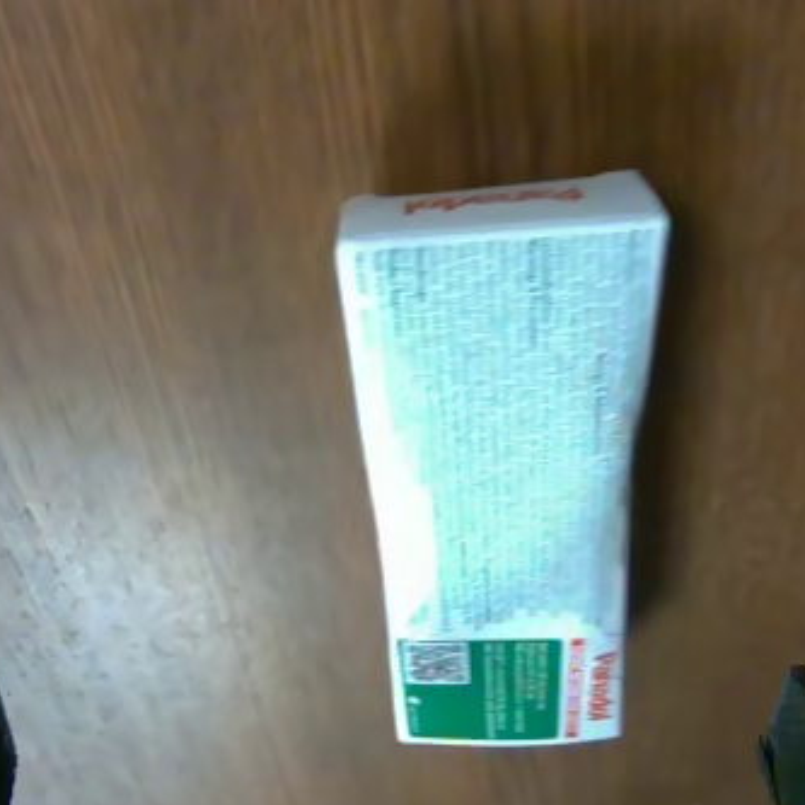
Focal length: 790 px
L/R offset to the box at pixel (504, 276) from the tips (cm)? Estimate: 1.7 centimetres to the right.
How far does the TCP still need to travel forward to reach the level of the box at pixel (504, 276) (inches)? 2.0 inches forward.
